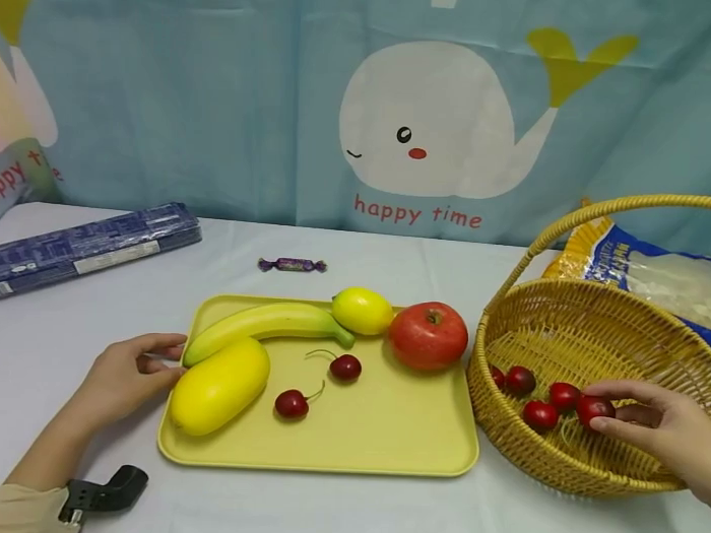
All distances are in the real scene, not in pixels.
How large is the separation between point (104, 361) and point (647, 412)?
1.624 feet

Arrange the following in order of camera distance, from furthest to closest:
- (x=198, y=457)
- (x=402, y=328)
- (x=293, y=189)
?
(x=293, y=189) > (x=402, y=328) > (x=198, y=457)

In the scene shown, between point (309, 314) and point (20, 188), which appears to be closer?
point (309, 314)

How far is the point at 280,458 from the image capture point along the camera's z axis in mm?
422

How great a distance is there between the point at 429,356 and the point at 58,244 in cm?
45.4

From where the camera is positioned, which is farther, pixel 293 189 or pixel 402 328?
pixel 293 189

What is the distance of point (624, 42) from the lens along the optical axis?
0.508 meters

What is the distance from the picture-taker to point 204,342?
1.599 ft

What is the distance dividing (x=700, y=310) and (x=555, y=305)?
0.176 m

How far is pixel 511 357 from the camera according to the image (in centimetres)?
54.5

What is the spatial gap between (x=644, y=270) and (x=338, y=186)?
414mm

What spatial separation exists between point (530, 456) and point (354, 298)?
0.248 m

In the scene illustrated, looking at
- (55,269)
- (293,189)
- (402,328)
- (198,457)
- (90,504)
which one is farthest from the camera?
(293,189)

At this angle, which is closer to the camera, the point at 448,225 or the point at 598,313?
the point at 598,313

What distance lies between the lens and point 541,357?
0.540 metres

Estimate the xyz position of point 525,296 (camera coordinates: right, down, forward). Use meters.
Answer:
(0.195, 0.039, 0.545)

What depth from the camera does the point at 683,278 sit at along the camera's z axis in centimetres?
60.3

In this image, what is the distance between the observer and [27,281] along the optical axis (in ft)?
1.729

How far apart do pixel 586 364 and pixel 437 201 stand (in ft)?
0.969

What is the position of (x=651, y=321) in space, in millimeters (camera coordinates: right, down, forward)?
(332, 69, 534)

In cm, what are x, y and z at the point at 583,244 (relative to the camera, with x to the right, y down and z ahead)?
(30.2, -3.2, 63.4)

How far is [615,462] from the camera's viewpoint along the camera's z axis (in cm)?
46.4

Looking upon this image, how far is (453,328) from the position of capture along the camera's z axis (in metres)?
0.487
